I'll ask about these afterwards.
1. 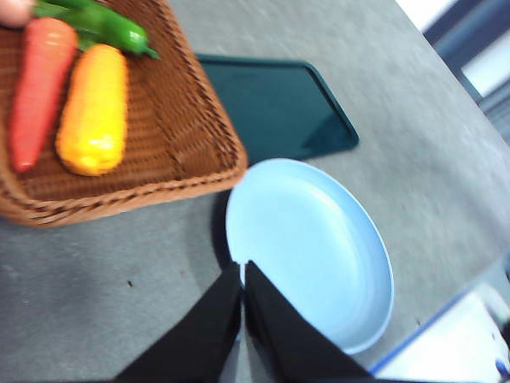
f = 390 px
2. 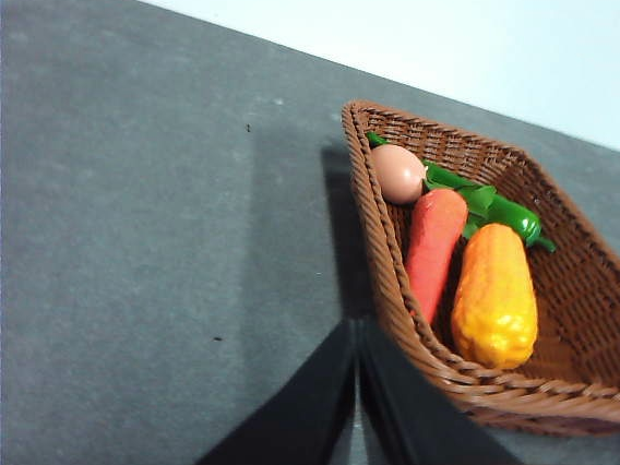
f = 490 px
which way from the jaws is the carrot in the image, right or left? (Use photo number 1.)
Left.

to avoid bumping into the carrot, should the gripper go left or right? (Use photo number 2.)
Left.

